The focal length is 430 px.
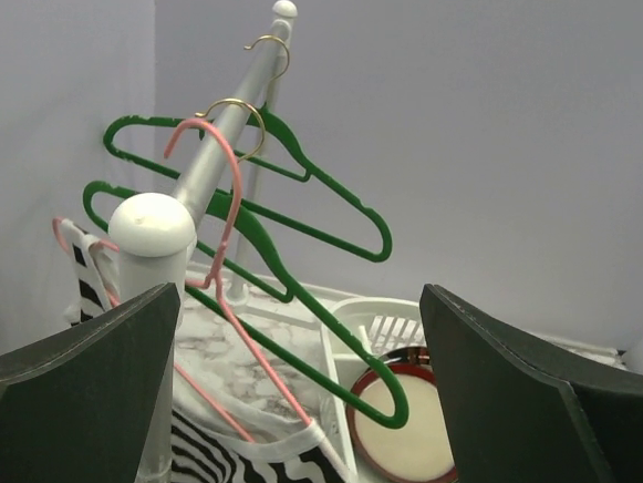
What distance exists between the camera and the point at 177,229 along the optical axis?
6.42 inches

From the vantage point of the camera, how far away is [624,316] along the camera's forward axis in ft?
3.368

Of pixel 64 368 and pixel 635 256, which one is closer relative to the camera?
pixel 64 368

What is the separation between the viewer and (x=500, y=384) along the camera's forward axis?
0.285ft

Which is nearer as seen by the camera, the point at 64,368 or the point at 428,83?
the point at 64,368

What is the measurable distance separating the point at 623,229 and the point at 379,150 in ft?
1.769

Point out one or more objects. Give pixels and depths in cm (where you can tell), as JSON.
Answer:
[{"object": "pink hanger", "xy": [221, 248]}, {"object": "white rack rail", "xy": [200, 178], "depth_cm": 22.6}]

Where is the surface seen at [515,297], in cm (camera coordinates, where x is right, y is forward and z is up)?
(44.9, 100.6, -13.0)

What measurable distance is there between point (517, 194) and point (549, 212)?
8.3cm

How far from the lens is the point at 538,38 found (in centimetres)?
68.4

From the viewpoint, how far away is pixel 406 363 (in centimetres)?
75.0

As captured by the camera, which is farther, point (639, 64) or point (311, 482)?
point (639, 64)

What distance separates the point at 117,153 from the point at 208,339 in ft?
1.220

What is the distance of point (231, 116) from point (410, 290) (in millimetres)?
787

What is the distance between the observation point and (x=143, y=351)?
0.120 meters

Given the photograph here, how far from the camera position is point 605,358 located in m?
1.056

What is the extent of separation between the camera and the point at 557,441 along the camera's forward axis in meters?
0.066

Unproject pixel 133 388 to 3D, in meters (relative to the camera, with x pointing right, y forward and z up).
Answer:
(-0.050, 0.114, -0.039)
